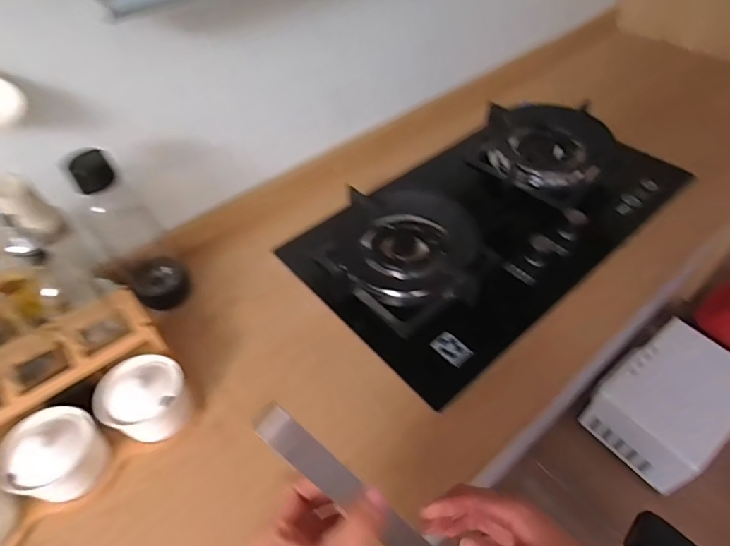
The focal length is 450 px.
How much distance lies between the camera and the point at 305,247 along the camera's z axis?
0.79m

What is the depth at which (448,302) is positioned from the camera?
2.313ft

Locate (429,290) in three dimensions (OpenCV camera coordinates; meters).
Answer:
(0.102, 0.029, 0.713)

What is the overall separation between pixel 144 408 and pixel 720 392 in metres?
1.69

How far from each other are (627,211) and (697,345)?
886 mm

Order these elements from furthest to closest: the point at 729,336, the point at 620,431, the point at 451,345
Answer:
the point at 729,336
the point at 620,431
the point at 451,345

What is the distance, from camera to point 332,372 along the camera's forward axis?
0.65m

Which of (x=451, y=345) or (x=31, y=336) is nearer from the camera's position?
(x=31, y=336)

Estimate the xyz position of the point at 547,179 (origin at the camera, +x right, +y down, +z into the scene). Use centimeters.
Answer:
(37.3, -19.1, 92.1)

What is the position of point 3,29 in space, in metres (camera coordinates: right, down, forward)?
(-0.403, -0.272, 0.510)

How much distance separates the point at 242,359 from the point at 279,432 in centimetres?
42.6

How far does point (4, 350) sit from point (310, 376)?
1.194ft

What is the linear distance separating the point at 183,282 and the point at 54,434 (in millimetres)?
293

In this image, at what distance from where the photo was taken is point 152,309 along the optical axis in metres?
0.72

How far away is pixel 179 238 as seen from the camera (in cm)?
74.1

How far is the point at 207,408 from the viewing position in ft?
1.98

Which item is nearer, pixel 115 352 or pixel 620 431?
pixel 115 352

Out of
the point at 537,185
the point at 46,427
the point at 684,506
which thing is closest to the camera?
the point at 46,427

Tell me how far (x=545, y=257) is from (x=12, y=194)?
2.430 ft

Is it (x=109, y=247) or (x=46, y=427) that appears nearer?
(x=46, y=427)

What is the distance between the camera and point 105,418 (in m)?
0.54

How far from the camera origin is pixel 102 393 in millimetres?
548

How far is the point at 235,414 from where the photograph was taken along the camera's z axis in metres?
0.60
